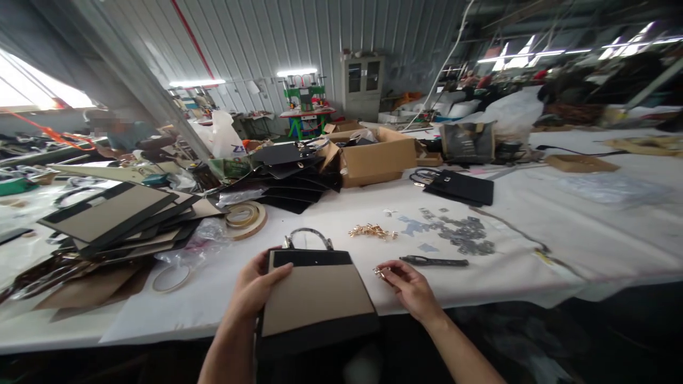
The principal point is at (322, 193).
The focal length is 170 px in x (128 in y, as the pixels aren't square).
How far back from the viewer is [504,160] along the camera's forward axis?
0.901 metres

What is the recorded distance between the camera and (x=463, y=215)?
1.895 ft

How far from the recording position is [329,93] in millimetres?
3985

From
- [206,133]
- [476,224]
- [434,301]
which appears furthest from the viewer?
[206,133]

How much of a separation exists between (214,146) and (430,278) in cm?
110.3

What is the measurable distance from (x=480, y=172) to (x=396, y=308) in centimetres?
92.4

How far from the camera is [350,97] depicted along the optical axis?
12.905 ft

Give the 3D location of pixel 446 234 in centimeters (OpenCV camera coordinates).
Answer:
(38.4, 16.9, 51.7)

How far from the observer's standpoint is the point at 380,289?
381mm

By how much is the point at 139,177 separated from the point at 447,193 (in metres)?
1.619

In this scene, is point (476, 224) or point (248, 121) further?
point (248, 121)

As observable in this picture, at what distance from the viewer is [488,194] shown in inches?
26.28

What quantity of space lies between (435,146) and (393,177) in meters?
0.543

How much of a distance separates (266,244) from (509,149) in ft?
4.241

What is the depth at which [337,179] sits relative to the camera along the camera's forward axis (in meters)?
0.794

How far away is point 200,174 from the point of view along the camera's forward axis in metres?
0.778

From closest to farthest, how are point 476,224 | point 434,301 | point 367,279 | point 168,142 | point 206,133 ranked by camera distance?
point 434,301 < point 367,279 < point 476,224 < point 206,133 < point 168,142

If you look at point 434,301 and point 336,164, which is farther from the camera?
point 336,164

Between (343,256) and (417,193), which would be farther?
(417,193)

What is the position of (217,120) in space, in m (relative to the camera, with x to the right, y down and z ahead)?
(-0.522, -0.485, 0.836)

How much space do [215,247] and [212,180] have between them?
555 mm

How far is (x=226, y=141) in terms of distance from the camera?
88.3 cm

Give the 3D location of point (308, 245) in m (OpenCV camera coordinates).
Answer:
(-0.042, 0.215, 0.517)
